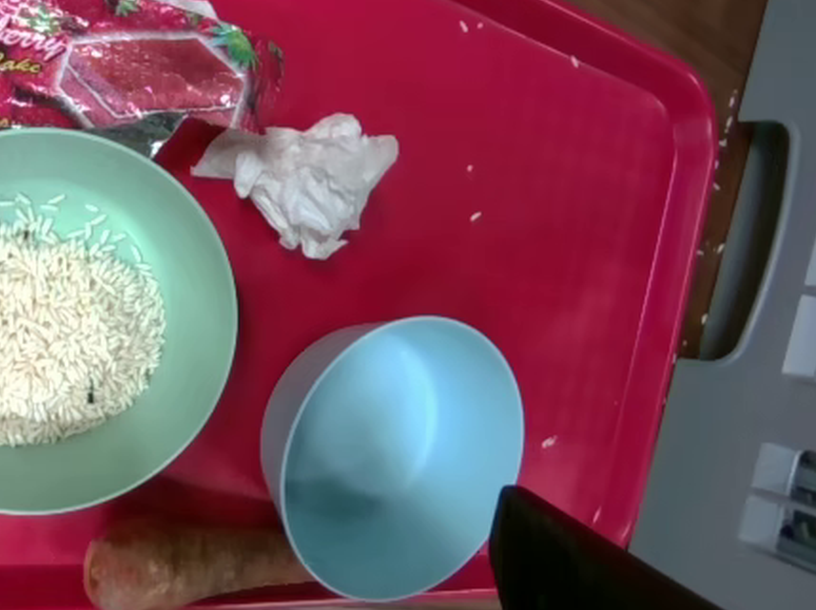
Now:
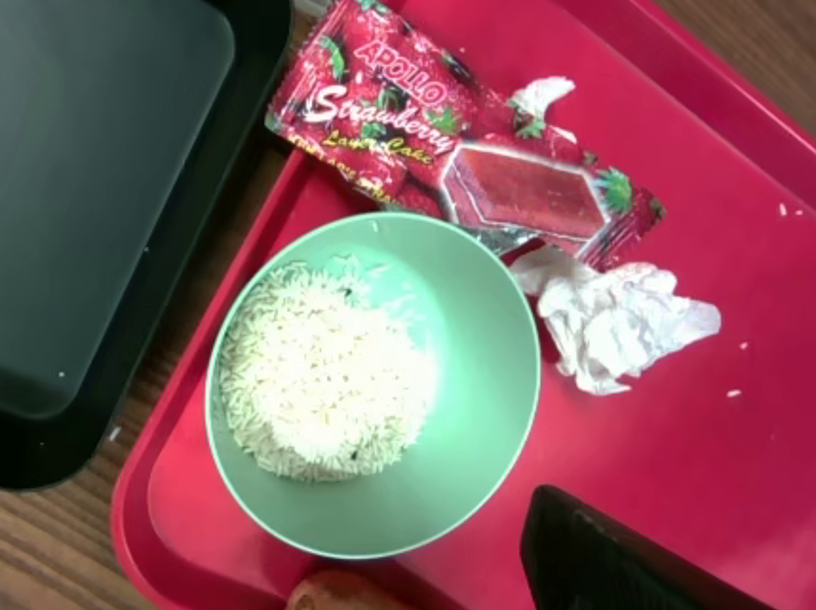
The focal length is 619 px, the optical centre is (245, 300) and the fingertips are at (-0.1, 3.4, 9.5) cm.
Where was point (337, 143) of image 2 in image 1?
out of view
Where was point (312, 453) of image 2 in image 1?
[40, 411]
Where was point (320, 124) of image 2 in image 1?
out of view
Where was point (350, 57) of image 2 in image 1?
out of view
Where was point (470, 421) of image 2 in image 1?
[194, 328]
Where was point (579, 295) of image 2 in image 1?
[275, 165]
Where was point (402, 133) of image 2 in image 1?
[0, 47]
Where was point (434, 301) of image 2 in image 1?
[125, 215]
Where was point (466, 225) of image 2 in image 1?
[102, 126]
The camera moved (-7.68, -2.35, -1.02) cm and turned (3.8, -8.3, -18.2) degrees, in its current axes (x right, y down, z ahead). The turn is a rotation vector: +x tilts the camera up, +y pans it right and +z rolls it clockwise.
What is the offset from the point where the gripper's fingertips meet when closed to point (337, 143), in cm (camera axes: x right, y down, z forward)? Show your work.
Match in image 1: out of view, so can't triangulate
Depth by eye ≈ 21.4 cm
Right of the camera = (x − centre x) × depth / focal length = (337 − 245) × 21.4 / 619 = 3.2 cm
Down from the camera = (y − centre y) × depth / focal length = (143 − 300) × 21.4 / 619 = -5.4 cm
From the fingertips = (right, down, depth) − fingertips = (3.2, -5.4, 21.4) − (-0.1, 3.4, 9.5) = (3.3, -8.8, 11.9) cm
Would the fingertips close on that exact spot? no
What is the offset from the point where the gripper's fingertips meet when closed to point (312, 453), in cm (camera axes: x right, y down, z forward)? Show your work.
Match in image 1: (40, 411)
Lens distortion: small
Without the rotation = (40, 411) rotated by (-3.8, 8.3, 18.2) degrees = (103, 394)
Disparity in x = 103 − 312 = -209 px
Pixels from centre = 103 − 245 = -142 px
Depth = (focal length × move right − pixels from centre × move ahead) / disparity = (619 × (-7.68) − (-142) × (-1.02)) / (-209) = (-4753.92 − 144.84) / (-209) = -4898.76 / (-209) = 23.4 cm
Right of the camera = (x − centre x) × depth / focal length = (312 − 245) × 23.4 / 619 = 2.5 cm
Down from the camera = (y − centre y) × depth / focal length = (453 − 300) × 23.4 / 619 = 5.8 cm
From the fingertips = (right, down, depth) − fingertips = (2.5, 5.8, 23.4) − (-0.1, 3.4, 9.5) = (2.6, 2.4, 13.9) cm
Would the fingertips close on that exact spot? no
